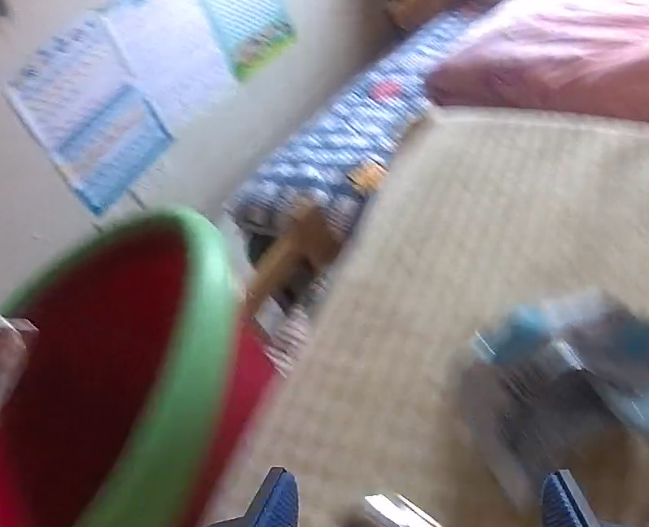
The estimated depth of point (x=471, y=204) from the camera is 27.0 centimeters.
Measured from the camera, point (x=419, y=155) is 32.1 centimeters away.
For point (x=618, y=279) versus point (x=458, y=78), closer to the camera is point (x=618, y=279).
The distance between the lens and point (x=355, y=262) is 26.8 centimeters.
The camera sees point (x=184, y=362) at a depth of 17.8 centimeters.
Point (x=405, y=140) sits 34.9 centimeters from the camera.
